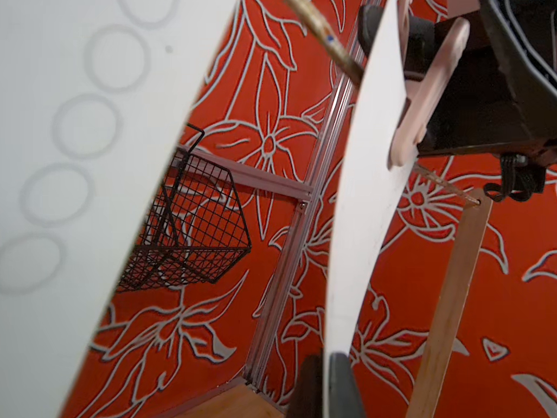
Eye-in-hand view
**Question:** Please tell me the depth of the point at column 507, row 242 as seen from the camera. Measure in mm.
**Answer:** About 623 mm from the camera.

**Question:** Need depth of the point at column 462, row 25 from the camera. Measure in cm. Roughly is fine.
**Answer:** 13 cm, roughly.

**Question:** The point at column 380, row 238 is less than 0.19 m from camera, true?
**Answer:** yes

